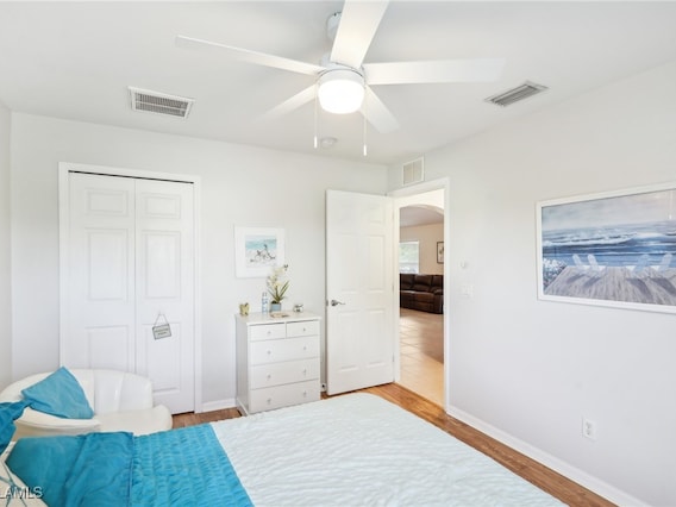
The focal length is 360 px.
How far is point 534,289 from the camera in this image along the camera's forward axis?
103 inches

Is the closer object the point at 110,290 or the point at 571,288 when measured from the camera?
the point at 571,288

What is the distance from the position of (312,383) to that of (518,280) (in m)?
2.00

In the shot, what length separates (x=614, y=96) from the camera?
2174mm

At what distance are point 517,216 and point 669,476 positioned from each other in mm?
1744

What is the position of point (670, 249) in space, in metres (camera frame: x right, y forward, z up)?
(1.78, 1.92, 0.02)

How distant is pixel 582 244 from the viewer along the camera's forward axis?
7.54 feet

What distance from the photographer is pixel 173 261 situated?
127 inches

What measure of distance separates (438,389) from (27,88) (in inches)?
167

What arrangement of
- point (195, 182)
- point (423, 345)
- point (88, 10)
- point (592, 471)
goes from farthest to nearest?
point (423, 345), point (195, 182), point (592, 471), point (88, 10)

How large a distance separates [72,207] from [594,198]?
3.76 meters

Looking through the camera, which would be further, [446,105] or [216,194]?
[216,194]

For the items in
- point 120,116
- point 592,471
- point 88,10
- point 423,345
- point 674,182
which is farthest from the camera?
point 423,345

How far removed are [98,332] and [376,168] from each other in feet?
10.4

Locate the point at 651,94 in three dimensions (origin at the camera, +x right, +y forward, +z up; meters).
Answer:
(1.77, 2.02, 0.90)

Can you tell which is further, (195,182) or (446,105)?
(195,182)

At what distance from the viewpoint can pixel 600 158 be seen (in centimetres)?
224

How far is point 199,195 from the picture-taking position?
10.8 ft

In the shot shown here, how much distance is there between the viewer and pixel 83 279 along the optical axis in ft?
9.59

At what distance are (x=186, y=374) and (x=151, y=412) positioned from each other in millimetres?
910

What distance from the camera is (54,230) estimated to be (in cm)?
283

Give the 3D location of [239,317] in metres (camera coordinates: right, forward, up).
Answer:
(-0.91, 3.36, -0.59)

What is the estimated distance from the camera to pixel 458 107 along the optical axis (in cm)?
257
